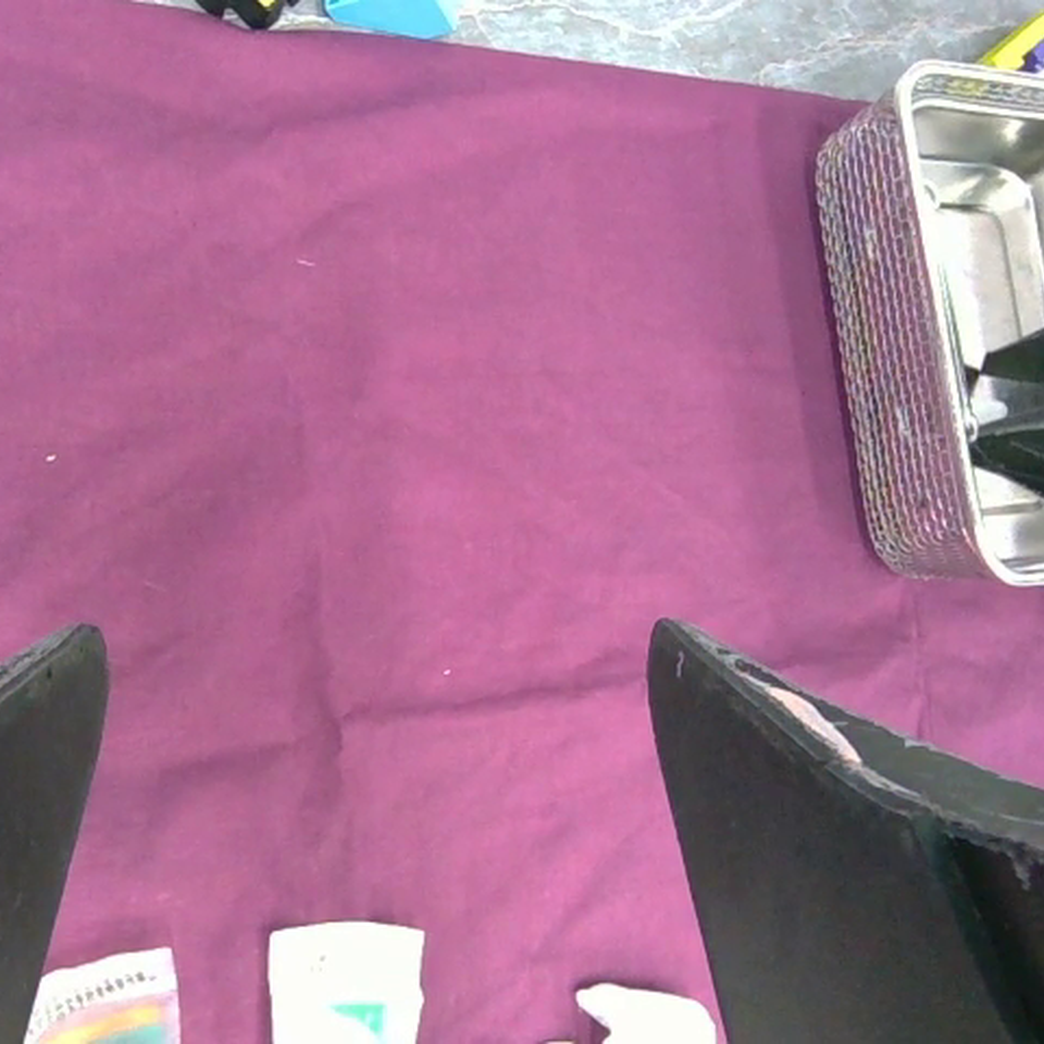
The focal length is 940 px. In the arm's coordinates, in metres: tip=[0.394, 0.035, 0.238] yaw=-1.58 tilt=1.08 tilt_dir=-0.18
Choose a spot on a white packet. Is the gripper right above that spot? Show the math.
White packet: at (340, 966)
Spot straight below the gripper: (202, 672)
Offset right in the picture ~ 0.055 m
Offset up in the picture ~ -0.110 m
Picture right, in the arm's axes = (cos(yaw), sin(yaw)) = (cos(-1.58), sin(-1.58)) = (-0.009, -1.000)
Picture up, in the arm's axes = (-sin(yaw), cos(yaw)) = (1.000, -0.009)
Move = offset right * picture right + offset up * picture up = 0.055 * (-0.009, -1.000) + (-0.110) * (1.000, -0.009) = (-0.110, -0.054) m
Target = tip + move = (0.394, 0.035) + (-0.110, -0.054) = (0.284, -0.019) m
Length of the move = sqrt((-0.110)**2 + (-0.054)**2) = 0.123 m
Lined up (within 0.02 m)? 0.123 >= 0.02, so no
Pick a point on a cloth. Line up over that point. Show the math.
Cloth: at (270, 349)
Spot straight below the gripper: (202, 672)
Offset right in the picture ~ 0.024 m
Offset up in the picture ~ 0.130 m
Picture right, in the arm's axes = (cos(yaw), sin(yaw)) = (cos(-1.58), sin(-1.58)) = (-0.009, -1.000)
Picture up, in the arm's axes = (-sin(yaw), cos(yaw)) = (1.000, -0.009)
Move = offset right * picture right + offset up * picture up = 0.024 * (-0.009, -1.000) + 0.130 * (1.000, -0.009) = (0.130, -0.025) m
Target = tip + move = (0.394, 0.035) + (0.130, -0.025) = (0.524, 0.010) m
Length of the move = sqrt(0.130**2 + (-0.025)**2) = 0.132 m
Lined up to begin with (within 0.02 m)? 0.132 >= 0.02, so no
